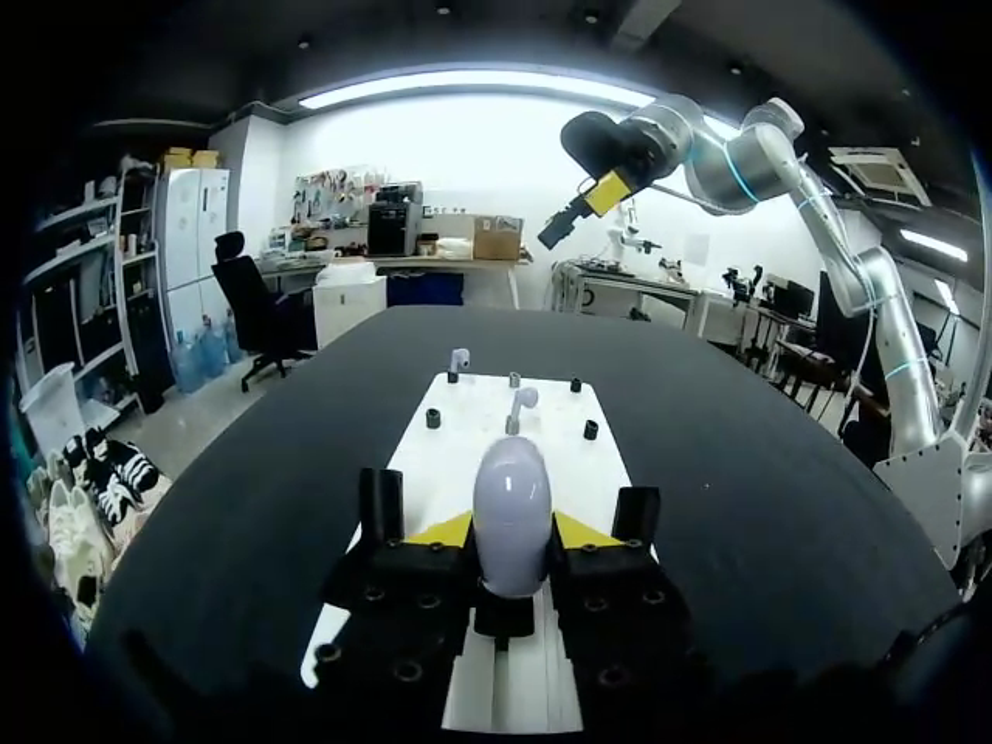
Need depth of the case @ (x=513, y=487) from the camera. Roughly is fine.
Estimated at 4 in.
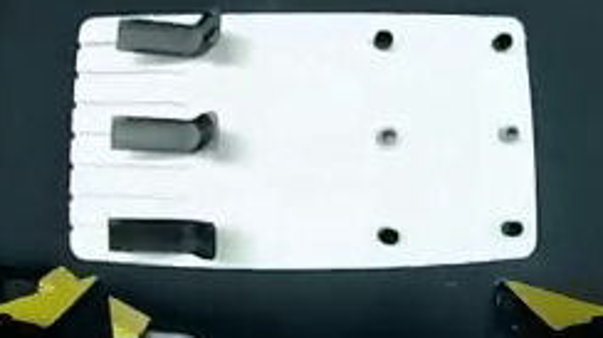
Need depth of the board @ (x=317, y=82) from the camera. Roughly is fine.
Estimated at 13 in.
